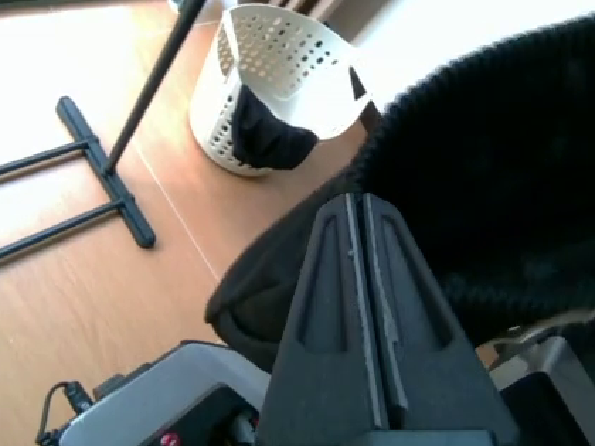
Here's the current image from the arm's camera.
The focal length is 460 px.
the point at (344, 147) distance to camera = 59.5 inches
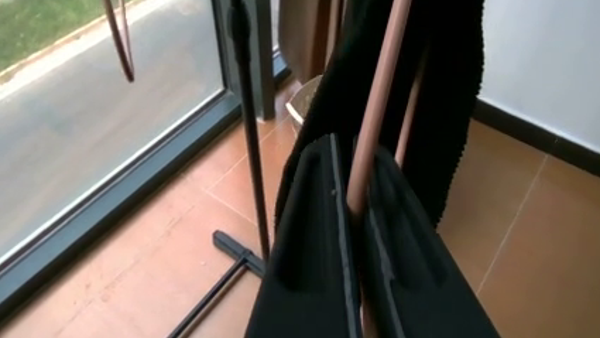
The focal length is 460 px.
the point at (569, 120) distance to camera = 53.1 inches
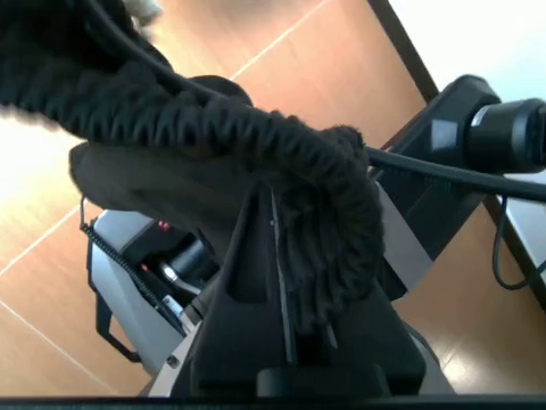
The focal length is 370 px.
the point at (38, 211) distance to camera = 38.4 inches
